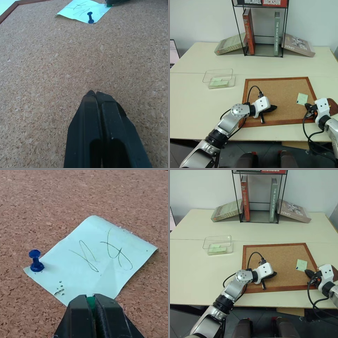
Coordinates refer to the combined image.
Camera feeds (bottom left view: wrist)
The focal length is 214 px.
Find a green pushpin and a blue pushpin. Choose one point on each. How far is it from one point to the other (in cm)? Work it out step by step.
Green pushpin: pixel (90, 299), depth: about 9.6 cm
Blue pushpin: pixel (36, 261), depth: about 12.2 cm
Difference in the image plane: about 3.4 cm
Depth difference = 12.2 - 9.6 = 2.6 cm
Total distance = sqrt(difference in the image plane^2 + depth difference^2) = sqrt(3.4^2 + 2.6^2) = 4.3 cm
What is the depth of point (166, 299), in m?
0.12
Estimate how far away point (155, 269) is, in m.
0.13
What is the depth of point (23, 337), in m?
0.10
